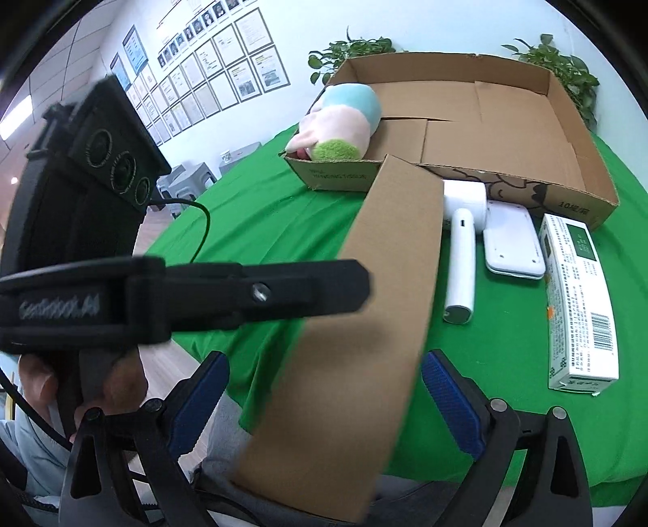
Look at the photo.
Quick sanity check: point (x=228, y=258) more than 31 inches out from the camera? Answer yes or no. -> no
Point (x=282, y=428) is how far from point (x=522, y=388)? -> It comes to 6.9 inches.
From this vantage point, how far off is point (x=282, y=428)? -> Depth: 4.1 inches.
